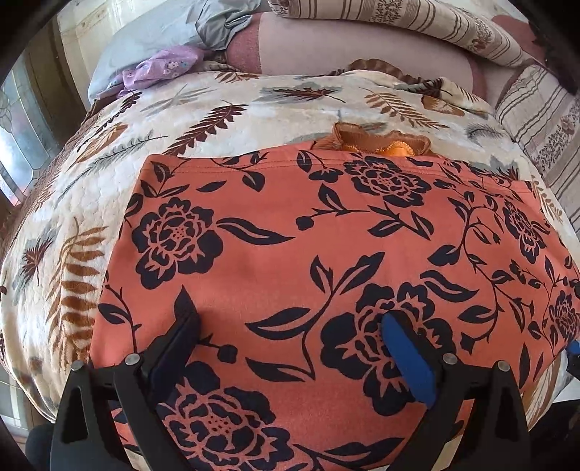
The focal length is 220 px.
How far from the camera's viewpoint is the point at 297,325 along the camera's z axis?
102mm

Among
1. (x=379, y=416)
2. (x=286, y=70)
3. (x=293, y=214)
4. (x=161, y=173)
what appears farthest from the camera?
(x=286, y=70)

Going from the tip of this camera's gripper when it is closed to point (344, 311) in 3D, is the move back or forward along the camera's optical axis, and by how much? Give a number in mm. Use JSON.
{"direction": "back", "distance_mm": 27}

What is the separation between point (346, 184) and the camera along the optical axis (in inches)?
6.34

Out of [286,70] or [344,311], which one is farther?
[286,70]

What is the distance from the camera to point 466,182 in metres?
0.173

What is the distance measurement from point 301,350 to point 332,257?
5.3cm

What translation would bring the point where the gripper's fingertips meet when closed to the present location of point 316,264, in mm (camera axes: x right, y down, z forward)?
(15, -26, -10)

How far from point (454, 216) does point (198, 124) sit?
319mm

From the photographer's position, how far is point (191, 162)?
0.580ft

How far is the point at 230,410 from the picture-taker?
8.1 centimetres

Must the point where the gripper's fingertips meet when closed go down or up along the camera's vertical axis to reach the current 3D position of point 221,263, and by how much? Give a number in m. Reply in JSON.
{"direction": "up", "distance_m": 0.026}

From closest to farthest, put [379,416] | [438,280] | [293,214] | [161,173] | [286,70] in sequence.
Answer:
[379,416] → [438,280] → [293,214] → [161,173] → [286,70]

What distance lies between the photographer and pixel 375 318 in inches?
3.93

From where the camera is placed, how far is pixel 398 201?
14.7 centimetres

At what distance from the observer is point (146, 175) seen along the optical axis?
15.8 cm

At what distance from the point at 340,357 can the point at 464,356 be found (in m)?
0.071

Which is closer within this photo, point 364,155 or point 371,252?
point 371,252

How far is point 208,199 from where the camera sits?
0.515ft

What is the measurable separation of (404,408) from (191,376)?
0.103 metres

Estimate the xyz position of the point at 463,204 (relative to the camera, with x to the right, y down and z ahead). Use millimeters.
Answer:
(146, -37, 142)

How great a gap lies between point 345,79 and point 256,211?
16.99 inches

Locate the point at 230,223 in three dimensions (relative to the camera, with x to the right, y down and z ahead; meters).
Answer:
(-0.038, -0.017, 0.141)

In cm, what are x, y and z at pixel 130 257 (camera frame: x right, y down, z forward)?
(-11.0, 0.6, 12.7)

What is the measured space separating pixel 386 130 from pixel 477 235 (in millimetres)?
192

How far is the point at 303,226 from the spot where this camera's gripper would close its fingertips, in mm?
50
